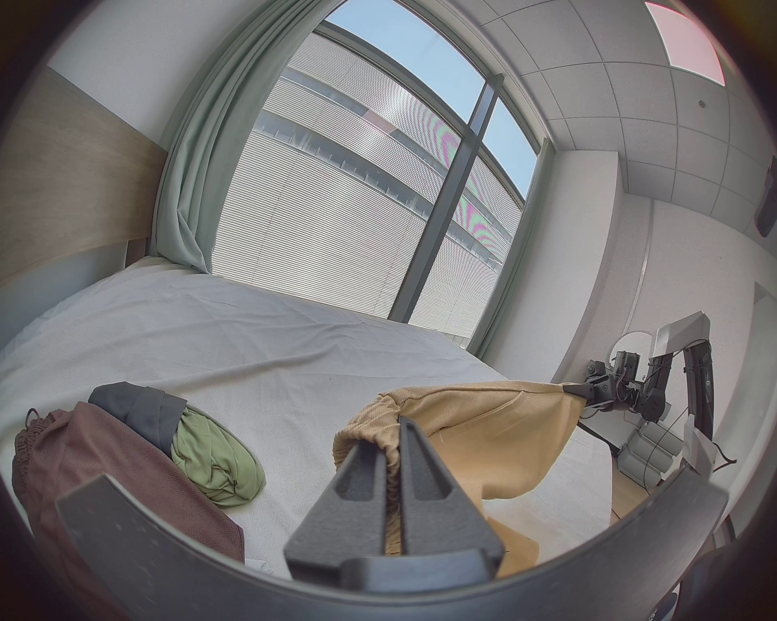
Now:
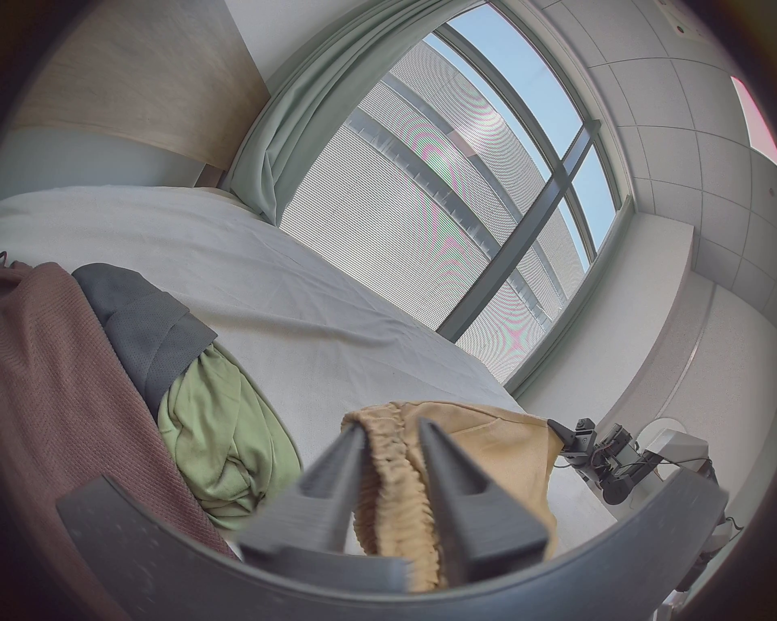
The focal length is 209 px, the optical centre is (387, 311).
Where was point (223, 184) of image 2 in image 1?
[150, 250]
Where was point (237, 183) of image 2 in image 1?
[161, 245]
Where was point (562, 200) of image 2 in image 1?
[477, 159]
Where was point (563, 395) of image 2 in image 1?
[525, 338]
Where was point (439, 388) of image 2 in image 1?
[380, 376]
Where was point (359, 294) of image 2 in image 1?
[299, 311]
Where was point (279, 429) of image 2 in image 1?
[238, 445]
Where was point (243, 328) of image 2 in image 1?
[203, 387]
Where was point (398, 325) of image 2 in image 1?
[340, 329]
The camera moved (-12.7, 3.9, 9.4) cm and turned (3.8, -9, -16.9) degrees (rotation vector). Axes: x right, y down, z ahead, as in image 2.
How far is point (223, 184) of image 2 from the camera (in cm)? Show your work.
In image 1: (150, 250)
Lens distortion: too large to triangulate
Depth by eye ≈ 66.6 cm
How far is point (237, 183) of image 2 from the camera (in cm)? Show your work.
In image 1: (161, 245)
Lens distortion: too large to triangulate
Depth by eye ≈ 66.2 cm
